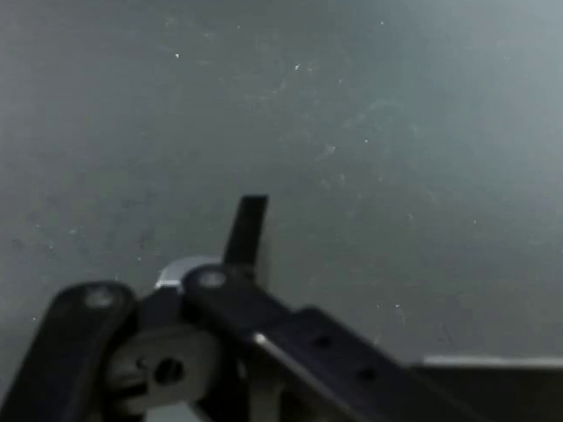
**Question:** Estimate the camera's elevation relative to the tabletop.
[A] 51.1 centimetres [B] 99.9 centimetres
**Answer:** [A]

